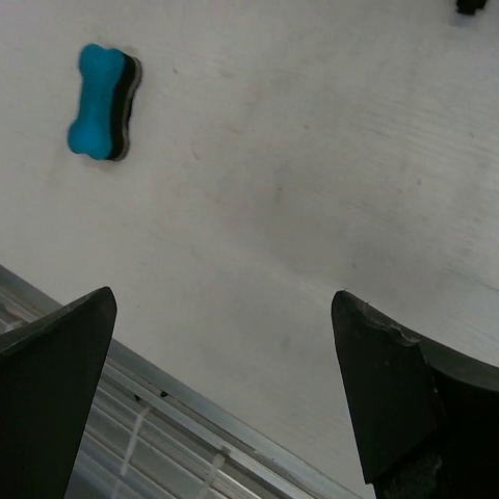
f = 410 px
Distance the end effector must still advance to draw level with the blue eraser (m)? 0.173 m.
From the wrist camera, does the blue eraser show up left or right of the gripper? Left.
